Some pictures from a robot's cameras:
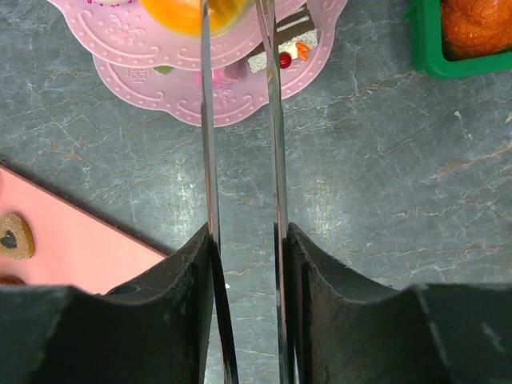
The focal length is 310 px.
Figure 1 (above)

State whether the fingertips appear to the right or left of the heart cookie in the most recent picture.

right

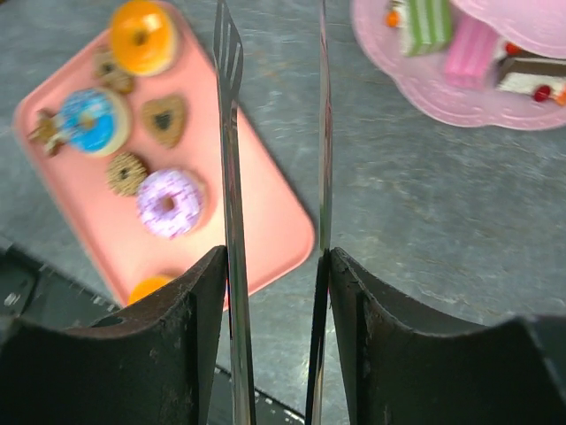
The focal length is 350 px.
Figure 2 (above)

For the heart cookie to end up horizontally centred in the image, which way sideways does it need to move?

right

